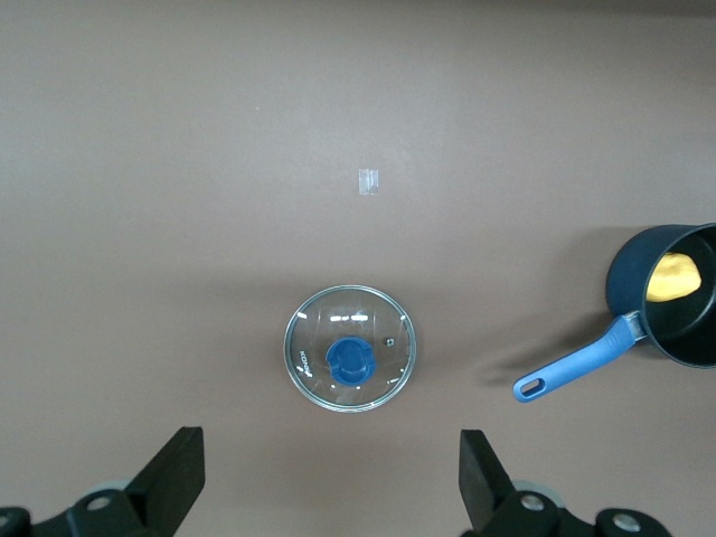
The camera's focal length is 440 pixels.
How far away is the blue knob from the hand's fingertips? Approximately 14.9 inches.
